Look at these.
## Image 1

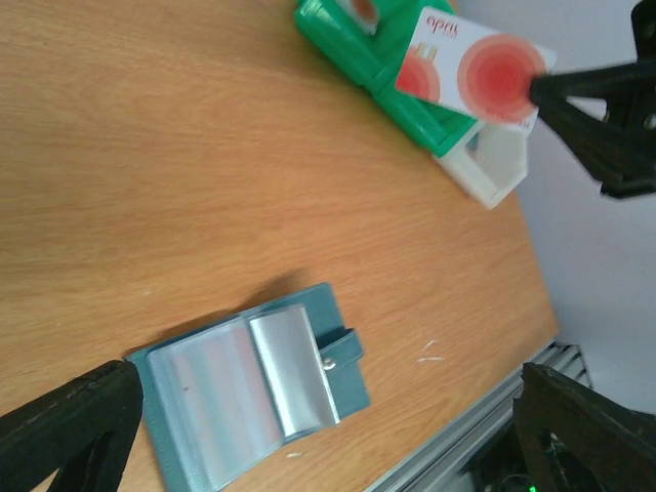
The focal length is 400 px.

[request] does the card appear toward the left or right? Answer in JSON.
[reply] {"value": "right"}
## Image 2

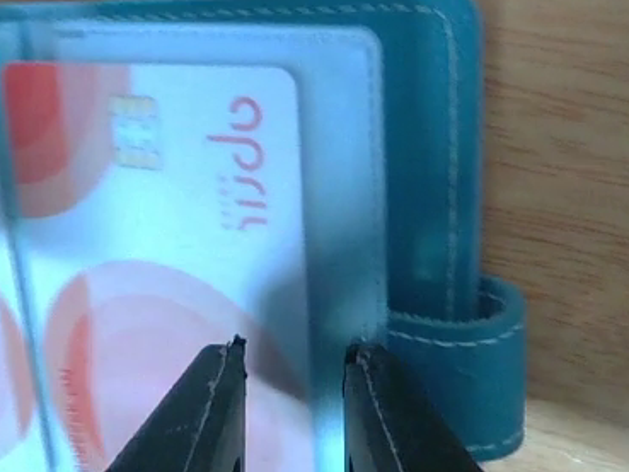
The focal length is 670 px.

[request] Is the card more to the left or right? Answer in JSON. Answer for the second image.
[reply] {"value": "left"}
